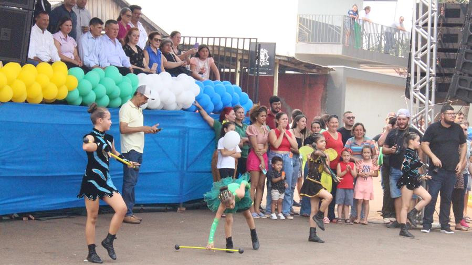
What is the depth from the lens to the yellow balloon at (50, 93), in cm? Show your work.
Edges: (50, 82), (50, 102)
Real size across the view ≈ 26.0 cm
Size in the image = 102 - 82 = 20 px
Focal length ≈ 770 px
Depth = focal length × real size / size in the image = 770 × 26.0 / 20 = 1001.0 cm
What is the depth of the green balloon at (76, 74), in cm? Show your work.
Edges: (69, 68), (83, 78)
Real size across the view ≈ 23.7 cm
Size in the image = √((83 - 69)² + (78 - 68)²) = 17 px
Depth = focal length × real size / size in the image = 770 × 23.7 / 17 = 1073.5 cm
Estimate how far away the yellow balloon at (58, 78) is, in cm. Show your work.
Edges: (50, 79), (66, 79)
Real size across the view ≈ 21.5 cm
Size in the image = 66 - 50 = 16 px
Depth = focal length × real size / size in the image = 770 × 21.5 / 16 = 1034.7 cm
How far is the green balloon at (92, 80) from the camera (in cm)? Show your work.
Edges: (86, 73), (96, 85)
Real size across the view ≈ 23.3 cm
Size in the image = √((96 - 86)² + (85 - 73)²) = 16 px
Depth = focal length × real size / size in the image = 770 × 23.3 / 16 = 1121.3 cm
